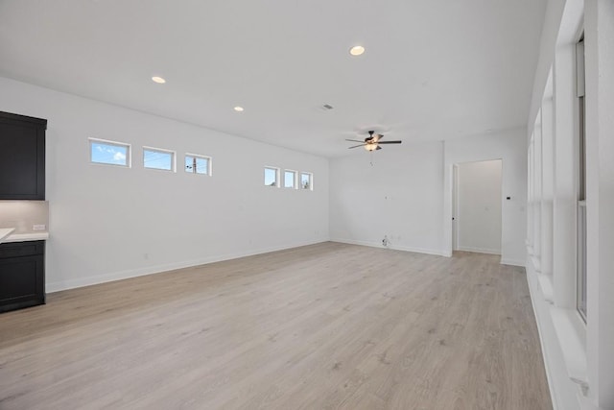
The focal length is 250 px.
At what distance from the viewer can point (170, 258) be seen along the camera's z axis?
500 cm

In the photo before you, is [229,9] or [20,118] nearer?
[229,9]

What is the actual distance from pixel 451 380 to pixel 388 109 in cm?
389

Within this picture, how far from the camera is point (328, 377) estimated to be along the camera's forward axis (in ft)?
6.30

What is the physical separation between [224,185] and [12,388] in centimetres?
451

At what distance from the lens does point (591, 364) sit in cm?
88

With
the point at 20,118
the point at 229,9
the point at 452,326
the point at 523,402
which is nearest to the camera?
the point at 523,402

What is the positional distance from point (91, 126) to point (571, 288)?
6.11 m

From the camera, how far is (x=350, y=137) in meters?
6.21

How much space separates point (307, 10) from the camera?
2117 millimetres

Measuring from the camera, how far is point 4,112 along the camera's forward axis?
10.2 ft

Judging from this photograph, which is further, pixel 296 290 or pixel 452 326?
pixel 296 290

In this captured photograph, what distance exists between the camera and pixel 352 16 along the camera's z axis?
86.0 inches

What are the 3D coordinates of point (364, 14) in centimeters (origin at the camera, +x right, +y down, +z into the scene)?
(50, -166, 216)

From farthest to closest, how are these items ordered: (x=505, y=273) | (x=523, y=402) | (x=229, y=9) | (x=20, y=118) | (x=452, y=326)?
(x=505, y=273) → (x=20, y=118) → (x=452, y=326) → (x=229, y=9) → (x=523, y=402)

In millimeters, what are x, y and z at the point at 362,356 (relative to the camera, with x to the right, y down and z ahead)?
(490, 1346, 2193)

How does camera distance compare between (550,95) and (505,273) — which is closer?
(550,95)

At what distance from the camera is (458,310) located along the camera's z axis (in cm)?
315

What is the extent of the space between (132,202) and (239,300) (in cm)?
284

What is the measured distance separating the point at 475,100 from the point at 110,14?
15.7ft

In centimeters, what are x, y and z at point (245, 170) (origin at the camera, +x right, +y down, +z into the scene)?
(-161, -90, 641)

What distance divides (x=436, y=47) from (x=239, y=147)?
189 inches

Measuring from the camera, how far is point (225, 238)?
19.6 feet
